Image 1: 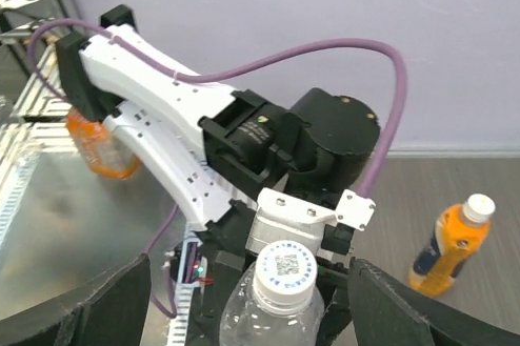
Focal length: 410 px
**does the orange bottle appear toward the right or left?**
Right

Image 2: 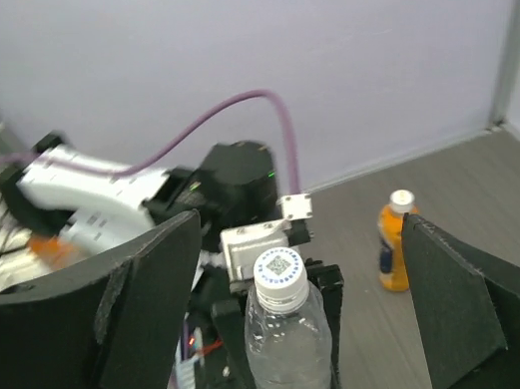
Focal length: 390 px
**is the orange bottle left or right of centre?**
Right

